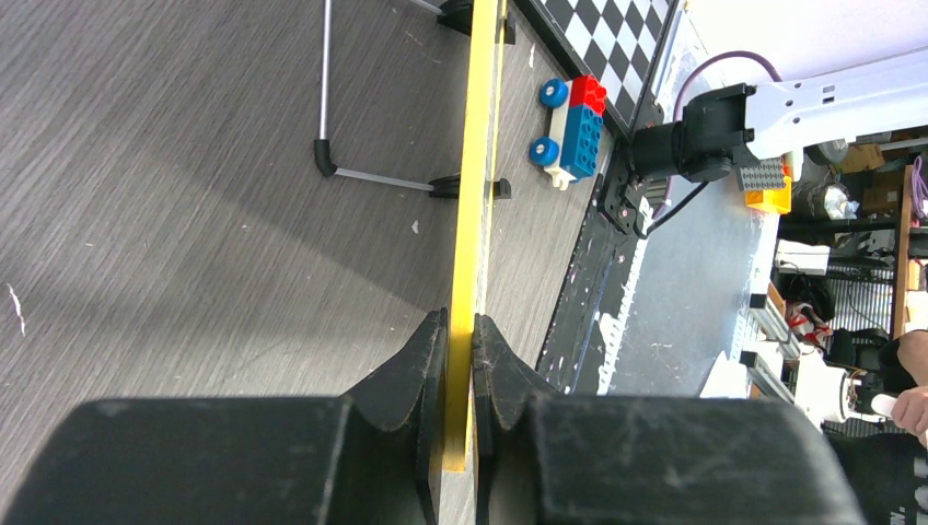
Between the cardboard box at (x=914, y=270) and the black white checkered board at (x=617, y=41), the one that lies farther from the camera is the cardboard box.
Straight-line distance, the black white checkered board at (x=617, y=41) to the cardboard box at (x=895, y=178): 492.9 cm.
